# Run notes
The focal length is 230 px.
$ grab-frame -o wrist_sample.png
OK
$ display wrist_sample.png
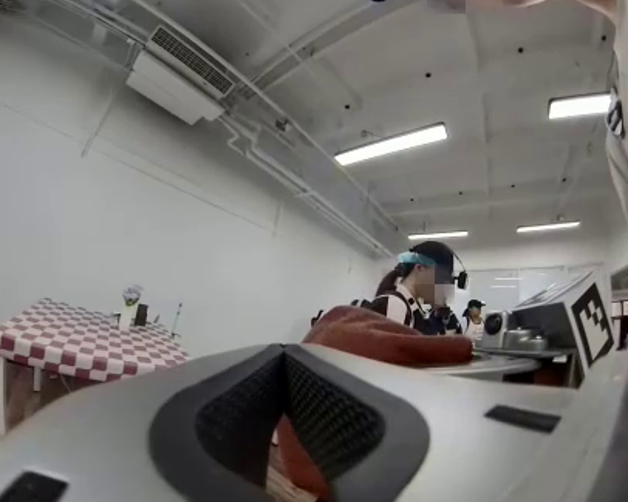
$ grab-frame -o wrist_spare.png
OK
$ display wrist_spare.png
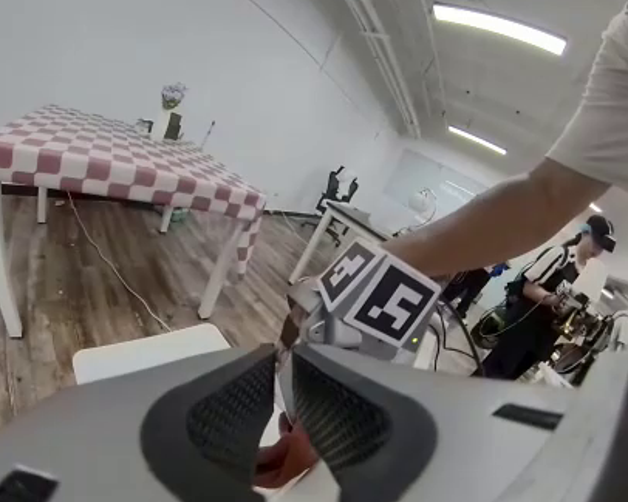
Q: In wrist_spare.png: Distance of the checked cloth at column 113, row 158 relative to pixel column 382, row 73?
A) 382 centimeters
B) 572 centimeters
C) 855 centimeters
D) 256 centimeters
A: A
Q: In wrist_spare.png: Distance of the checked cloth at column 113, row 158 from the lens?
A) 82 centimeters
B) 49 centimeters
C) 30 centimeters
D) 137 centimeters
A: B
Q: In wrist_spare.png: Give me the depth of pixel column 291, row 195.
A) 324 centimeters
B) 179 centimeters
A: A
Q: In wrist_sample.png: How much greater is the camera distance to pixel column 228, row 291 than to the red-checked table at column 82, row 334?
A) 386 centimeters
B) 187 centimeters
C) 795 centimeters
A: B
